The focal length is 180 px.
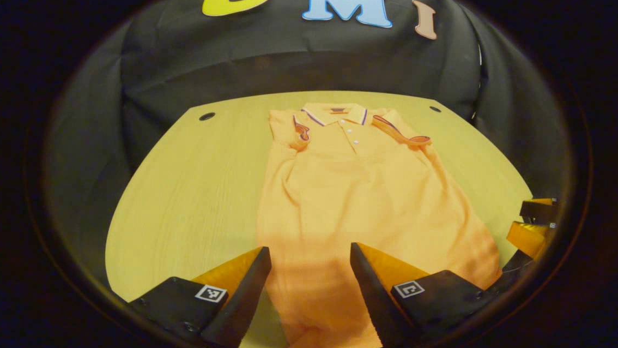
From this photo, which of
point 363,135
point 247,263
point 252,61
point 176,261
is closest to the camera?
point 247,263

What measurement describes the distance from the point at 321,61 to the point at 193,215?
0.719m

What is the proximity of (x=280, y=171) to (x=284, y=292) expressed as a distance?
20.0 cm

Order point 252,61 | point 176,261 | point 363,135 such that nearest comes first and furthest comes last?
1. point 176,261
2. point 363,135
3. point 252,61

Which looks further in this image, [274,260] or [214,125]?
[214,125]

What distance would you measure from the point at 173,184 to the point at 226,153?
13.6cm

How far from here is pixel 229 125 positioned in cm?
43.0

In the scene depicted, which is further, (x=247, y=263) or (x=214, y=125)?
(x=214, y=125)

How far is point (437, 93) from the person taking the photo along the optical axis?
60.7cm

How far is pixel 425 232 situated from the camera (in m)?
0.195

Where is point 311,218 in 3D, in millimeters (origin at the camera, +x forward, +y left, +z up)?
(221, -3, -66)

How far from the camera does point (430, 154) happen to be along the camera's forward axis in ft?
1.033

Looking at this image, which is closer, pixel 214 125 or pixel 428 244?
pixel 428 244

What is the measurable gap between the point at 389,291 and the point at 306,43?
78.5 centimetres

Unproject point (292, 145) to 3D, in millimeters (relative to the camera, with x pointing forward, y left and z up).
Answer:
(323, 31, 60)

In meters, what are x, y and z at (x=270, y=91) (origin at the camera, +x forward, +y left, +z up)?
(0.645, 0.164, 0.394)

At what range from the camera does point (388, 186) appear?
0.261 m

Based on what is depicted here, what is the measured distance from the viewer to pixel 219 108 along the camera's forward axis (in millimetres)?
541

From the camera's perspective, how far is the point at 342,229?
0.686 feet

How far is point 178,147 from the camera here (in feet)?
1.187

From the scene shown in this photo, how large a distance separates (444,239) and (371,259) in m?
0.177

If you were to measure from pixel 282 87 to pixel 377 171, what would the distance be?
583 millimetres

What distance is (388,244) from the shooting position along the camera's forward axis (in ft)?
0.620
